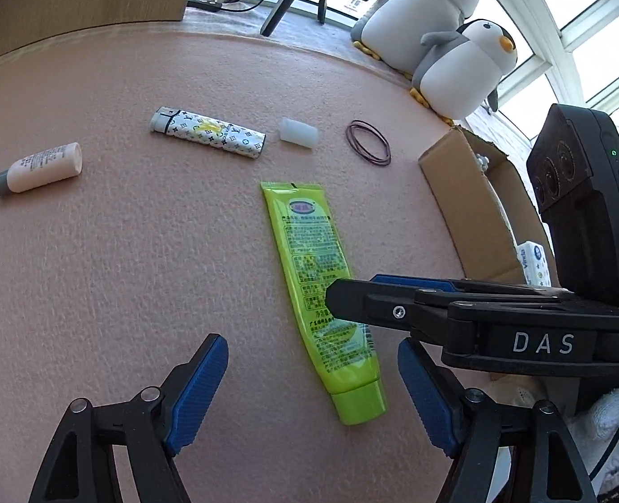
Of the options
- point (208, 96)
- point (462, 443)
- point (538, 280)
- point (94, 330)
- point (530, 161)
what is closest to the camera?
point (462, 443)

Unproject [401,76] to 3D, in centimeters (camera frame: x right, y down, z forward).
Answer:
(16.4, -31.9, 40.7)

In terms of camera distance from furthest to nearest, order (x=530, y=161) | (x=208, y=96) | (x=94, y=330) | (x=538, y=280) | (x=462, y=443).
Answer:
(x=538, y=280), (x=208, y=96), (x=530, y=161), (x=94, y=330), (x=462, y=443)

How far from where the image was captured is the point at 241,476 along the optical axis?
3.96 inches

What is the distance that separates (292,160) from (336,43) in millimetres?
325

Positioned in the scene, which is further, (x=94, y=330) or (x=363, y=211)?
(x=363, y=211)

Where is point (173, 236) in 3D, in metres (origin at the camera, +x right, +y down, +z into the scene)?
(-0.074, -0.009, 0.137)

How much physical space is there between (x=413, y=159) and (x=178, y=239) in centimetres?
25.1

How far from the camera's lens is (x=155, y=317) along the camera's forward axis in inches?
4.63

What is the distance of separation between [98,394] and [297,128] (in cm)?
21.5

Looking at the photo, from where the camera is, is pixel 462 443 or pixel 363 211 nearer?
pixel 462 443

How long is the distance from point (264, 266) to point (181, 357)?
0.068 meters

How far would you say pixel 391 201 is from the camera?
22.9 centimetres

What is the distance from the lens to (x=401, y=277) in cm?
15.4

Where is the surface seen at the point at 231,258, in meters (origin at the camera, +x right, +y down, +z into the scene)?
(-0.043, 0.004, 0.148)

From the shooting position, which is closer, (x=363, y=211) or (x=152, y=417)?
(x=152, y=417)

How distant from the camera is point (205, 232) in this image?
0.147 metres

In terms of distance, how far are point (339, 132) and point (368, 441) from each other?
247 mm

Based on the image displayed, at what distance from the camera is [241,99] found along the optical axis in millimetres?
203

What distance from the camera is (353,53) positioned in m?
0.367

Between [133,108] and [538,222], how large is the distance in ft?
1.537

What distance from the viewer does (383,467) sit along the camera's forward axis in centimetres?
13.1

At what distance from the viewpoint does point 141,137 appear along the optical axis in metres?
0.150
